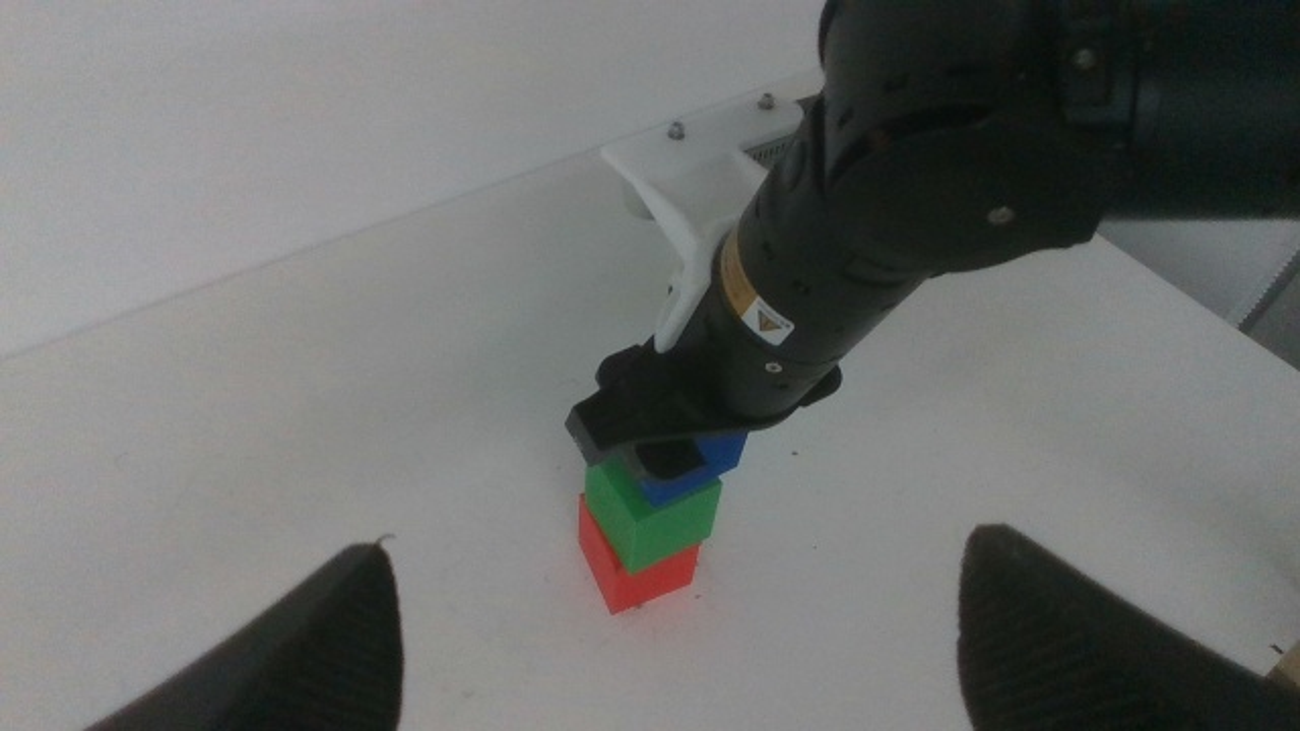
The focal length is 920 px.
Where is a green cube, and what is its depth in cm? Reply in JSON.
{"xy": [646, 530], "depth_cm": 44.5}
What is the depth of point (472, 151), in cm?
71.3
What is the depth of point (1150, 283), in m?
0.695
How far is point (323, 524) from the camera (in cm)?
53.5
